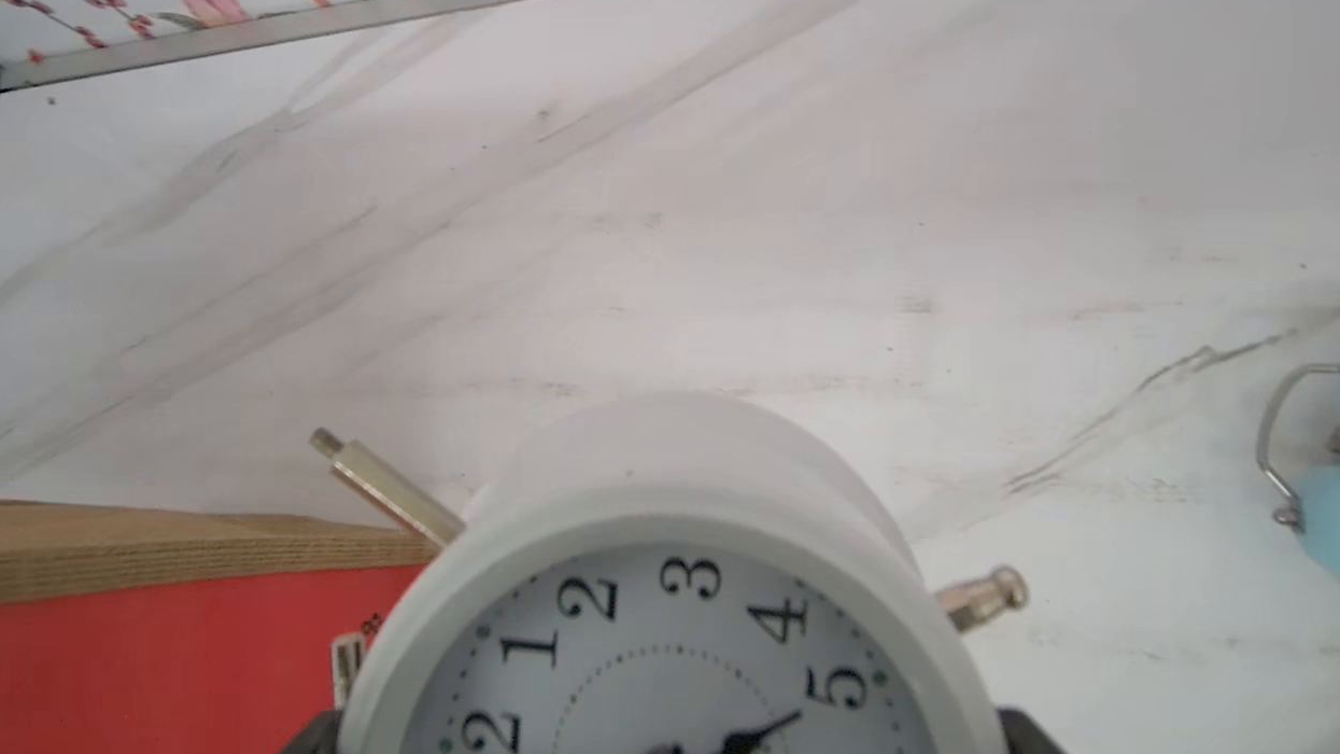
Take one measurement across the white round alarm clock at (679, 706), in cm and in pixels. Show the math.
Actual size ≈ 7.6 cm
Endpoints: (346, 706), (993, 706)
Apparent size = 993 - 346 = 647 px
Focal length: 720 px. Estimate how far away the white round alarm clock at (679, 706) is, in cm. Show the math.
Depth = focal length * actual size / apparent size = 720 * 7.6 / 647 = 8.5 cm
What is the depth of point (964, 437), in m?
0.307
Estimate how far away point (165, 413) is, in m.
0.442
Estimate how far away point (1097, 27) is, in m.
0.336
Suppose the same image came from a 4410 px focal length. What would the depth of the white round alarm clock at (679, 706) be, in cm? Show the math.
Depth = focal length * actual size / apparent size = 4410 * 7.6 / 647 = 51.8 cm
